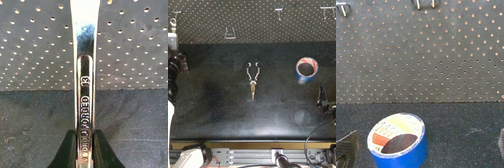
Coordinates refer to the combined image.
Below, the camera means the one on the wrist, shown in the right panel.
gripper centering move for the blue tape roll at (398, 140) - Left 6.1 centimetres; down 15.4 centimetres
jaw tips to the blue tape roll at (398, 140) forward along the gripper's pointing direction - 13.0 centimetres
